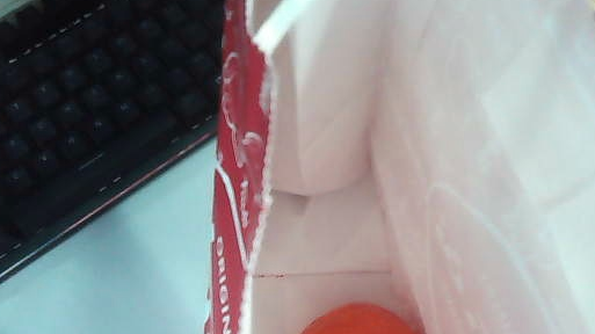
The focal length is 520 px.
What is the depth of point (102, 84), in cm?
34.8
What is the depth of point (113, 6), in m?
0.362
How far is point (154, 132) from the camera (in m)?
0.344
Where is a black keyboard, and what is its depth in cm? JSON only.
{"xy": [65, 116], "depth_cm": 34.1}
